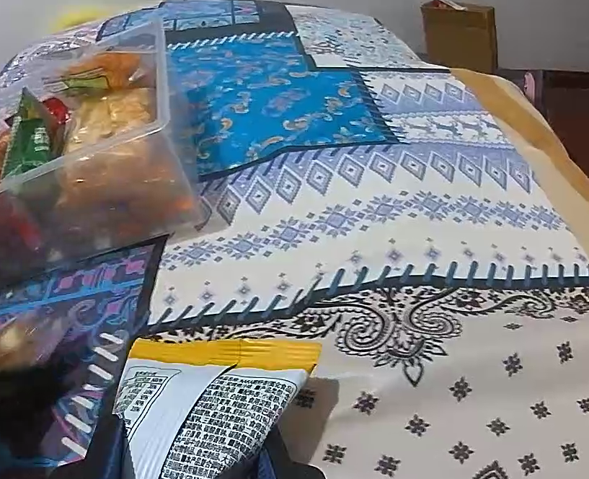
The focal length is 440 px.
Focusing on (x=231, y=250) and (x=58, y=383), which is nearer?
(x=58, y=383)

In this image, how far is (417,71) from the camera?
34.8 cm

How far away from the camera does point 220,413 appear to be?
99 millimetres

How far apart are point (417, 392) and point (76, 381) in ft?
0.450

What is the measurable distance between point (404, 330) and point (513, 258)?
80 mm

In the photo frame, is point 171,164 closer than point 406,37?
Yes

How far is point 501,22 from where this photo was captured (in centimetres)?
133.9

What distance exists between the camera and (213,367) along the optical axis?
0.382 ft

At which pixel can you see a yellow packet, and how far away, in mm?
(196, 457), 90 mm

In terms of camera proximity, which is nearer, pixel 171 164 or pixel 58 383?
pixel 58 383

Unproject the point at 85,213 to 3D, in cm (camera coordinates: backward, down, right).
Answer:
(-21.4, -1.6, -10.7)

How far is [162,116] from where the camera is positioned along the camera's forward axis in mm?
190

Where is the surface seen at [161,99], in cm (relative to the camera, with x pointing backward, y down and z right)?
(-19.9, -6.8, -5.9)

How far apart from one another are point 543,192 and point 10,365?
0.285 metres

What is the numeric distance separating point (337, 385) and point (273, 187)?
0.132 meters

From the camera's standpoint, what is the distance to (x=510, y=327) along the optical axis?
147mm

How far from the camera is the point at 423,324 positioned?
15.4 centimetres

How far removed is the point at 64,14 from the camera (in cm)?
112.0
